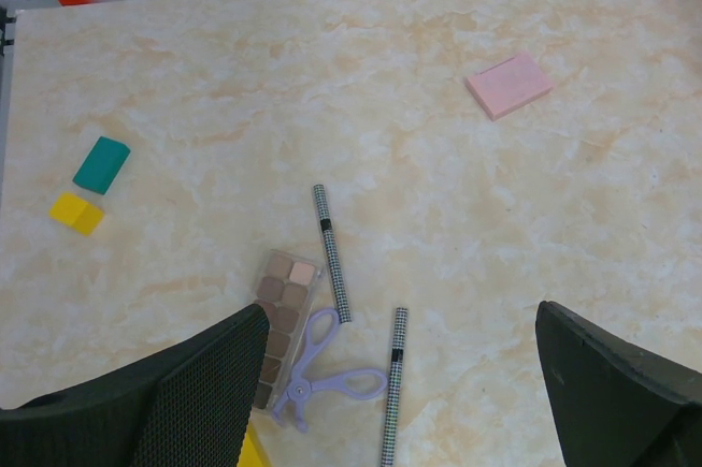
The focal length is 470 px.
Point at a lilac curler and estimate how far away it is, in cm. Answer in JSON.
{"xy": [303, 388], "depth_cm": 36.7}
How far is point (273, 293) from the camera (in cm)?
39.7
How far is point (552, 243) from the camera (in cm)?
42.4
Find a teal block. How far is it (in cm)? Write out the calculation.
Pixel: (103, 162)
Opposite edges: (87, 189), (117, 142)
Apparent span = √((117 - 87)² + (189 - 142)²) = 56 px
Actual span ≈ 5.0 cm
Depth = focal length · actual span / apparent span = 470 · 5.0 / 56 = 42.0 cm
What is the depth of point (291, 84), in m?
0.465
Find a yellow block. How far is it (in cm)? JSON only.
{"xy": [72, 210], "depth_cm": 38.8}
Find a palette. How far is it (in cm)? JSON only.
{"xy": [290, 275], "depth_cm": 40.3}
